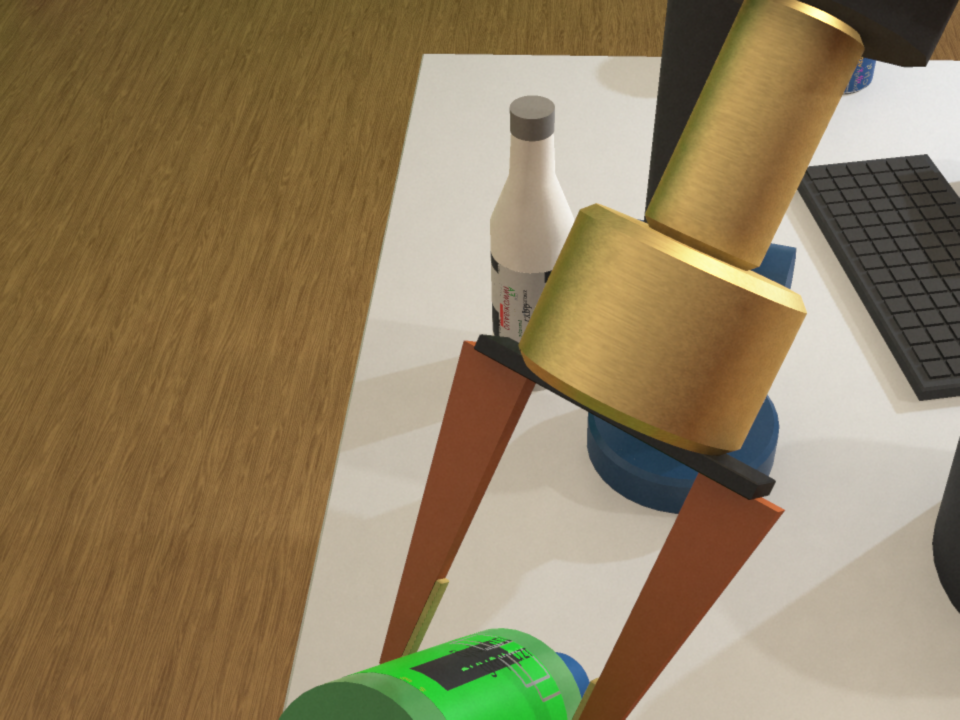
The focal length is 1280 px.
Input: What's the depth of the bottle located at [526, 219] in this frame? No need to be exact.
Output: 88cm.
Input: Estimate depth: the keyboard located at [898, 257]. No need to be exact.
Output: 107cm.
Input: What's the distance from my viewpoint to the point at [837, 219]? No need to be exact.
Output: 111cm.
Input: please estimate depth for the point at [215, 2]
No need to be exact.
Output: 354cm.
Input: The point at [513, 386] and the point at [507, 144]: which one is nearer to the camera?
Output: The point at [513, 386].
